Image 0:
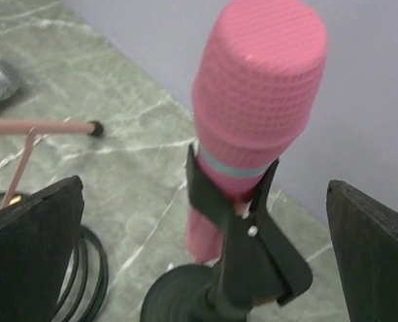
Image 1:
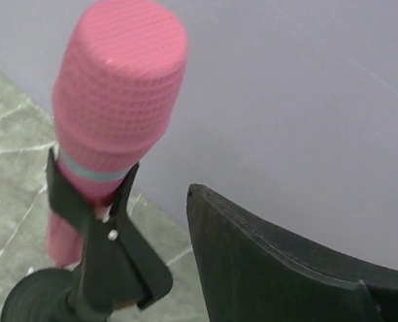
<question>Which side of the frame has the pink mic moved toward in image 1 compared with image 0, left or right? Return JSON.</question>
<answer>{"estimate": "left"}</answer>
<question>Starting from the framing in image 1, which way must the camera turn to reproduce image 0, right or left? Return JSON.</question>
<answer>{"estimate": "left"}</answer>
